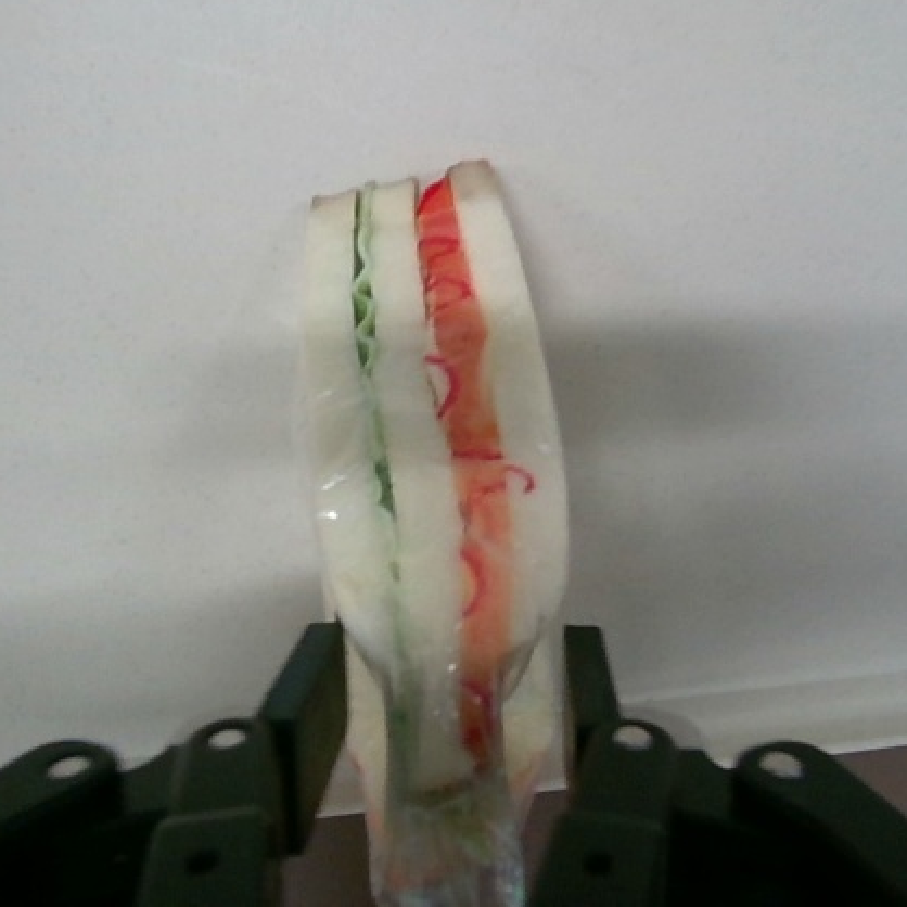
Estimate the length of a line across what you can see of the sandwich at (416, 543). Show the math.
Real size ≈ 4.3 cm
Opposite edges: (323, 555), (566, 525)
Apparent size = √((566 − 323)² + (555 − 525)²) = 245 px
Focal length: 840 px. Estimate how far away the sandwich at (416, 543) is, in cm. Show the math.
Depth = focal length × real size / apparent size = 840 × 4.3 / 245 = 14.7 cm
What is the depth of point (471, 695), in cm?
14.8
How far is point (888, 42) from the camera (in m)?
0.212
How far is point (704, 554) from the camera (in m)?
0.242
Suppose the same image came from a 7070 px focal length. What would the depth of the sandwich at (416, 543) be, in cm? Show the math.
Depth = focal length × real size / apparent size = 7070 × 4.3 / 245 = 124.1 cm
